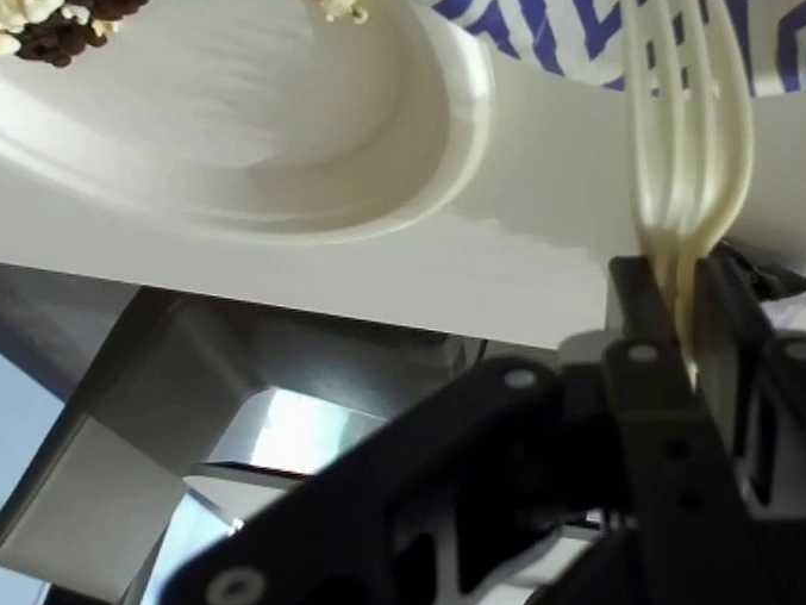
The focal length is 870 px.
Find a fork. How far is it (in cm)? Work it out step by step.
Location: (691, 122)
Edges: (632, 175), (751, 168)
Apparent span = √((751 - 632)² + (175 - 168)²) = 119 px
Actual span ≈ 2.2 cm
Depth = focal length × actual span / apparent span = 870 × 2.2 / 119 = 16.1 cm
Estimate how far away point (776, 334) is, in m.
0.134
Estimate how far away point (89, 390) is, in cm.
123.9
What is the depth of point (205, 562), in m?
0.087
